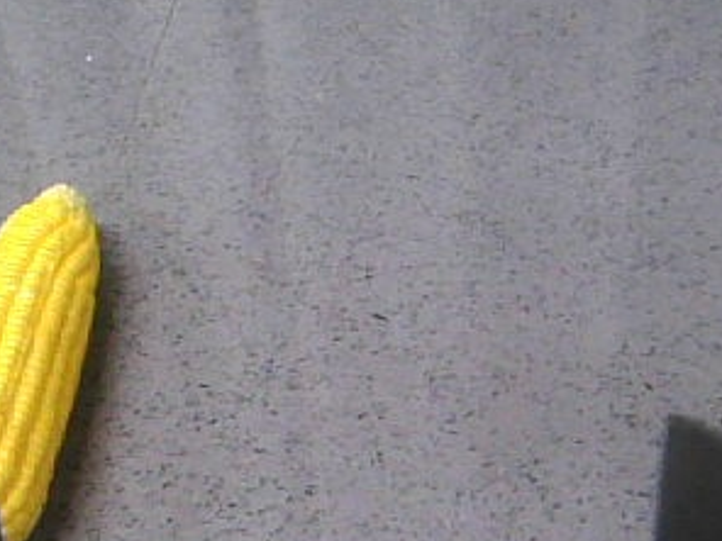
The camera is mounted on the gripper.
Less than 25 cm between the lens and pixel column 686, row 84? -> nope
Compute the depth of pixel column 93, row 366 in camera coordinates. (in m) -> 0.437 m
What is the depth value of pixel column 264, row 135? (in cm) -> 56.3 cm
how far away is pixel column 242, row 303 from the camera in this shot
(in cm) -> 46.2 cm
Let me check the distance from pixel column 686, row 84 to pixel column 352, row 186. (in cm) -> 17.7 cm
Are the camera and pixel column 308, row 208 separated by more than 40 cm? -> yep
